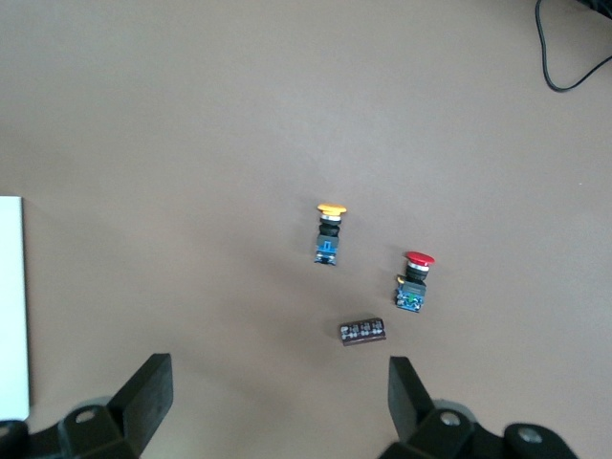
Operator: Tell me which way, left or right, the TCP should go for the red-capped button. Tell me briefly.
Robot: To line up with the red-capped button, the gripper must shift right.
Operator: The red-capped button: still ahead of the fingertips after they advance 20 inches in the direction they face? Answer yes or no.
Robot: No.
